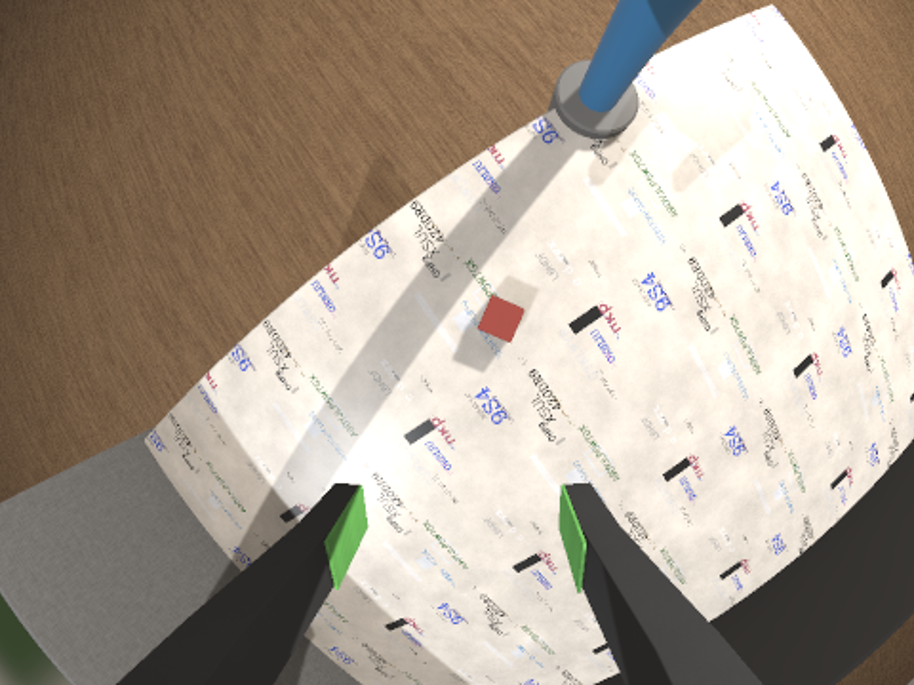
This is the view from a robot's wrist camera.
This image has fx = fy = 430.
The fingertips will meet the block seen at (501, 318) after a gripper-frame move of 23 mm right, 48 mm up and 263 mm forward.
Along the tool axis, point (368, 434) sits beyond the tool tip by 301 mm.
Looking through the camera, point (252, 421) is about 450 mm away.
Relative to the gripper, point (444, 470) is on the left.
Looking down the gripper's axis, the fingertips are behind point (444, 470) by 300 mm.
